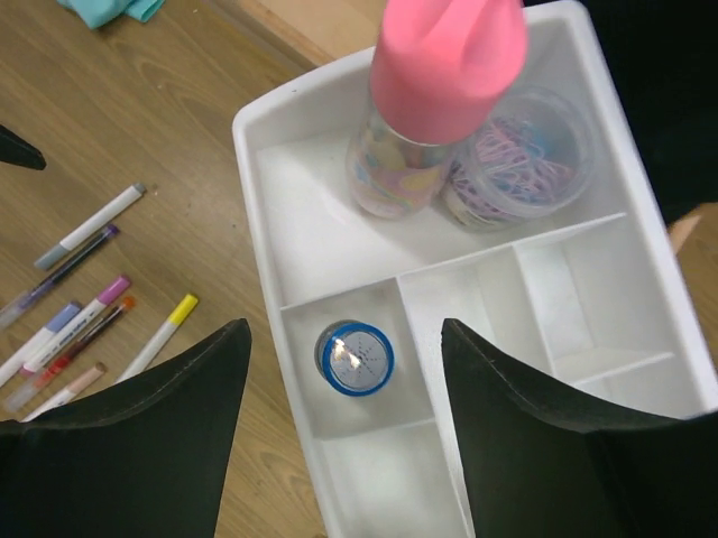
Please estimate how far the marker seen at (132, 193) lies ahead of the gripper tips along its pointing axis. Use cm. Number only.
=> 25.3
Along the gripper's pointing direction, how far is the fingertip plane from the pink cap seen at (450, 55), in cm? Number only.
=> 3.1
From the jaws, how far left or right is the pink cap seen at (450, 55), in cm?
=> right 2.9
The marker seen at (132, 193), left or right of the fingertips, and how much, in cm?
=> left 21.5
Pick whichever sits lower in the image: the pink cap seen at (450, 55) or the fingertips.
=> the fingertips
